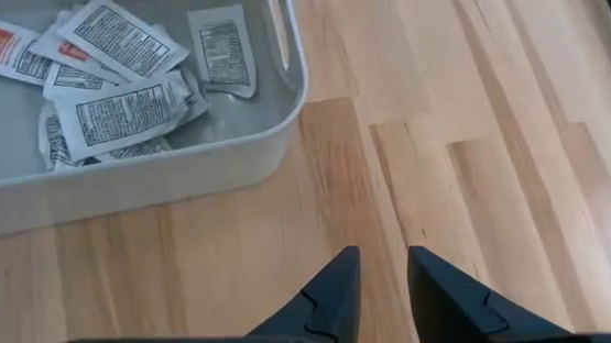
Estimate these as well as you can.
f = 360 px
Prompt: Which way should you move, and how far in each direction, so you point directly at the plain white oblong wrapper @ x=89, y=115?
Response: 5.7 inches left and 1.3 inches up

Prompt: Going 6 inches along the direction the fingers point: short of the plain white oblong wrapper @ x=89, y=115 still? Write 1 for yes and 0 for no.
Response: 0

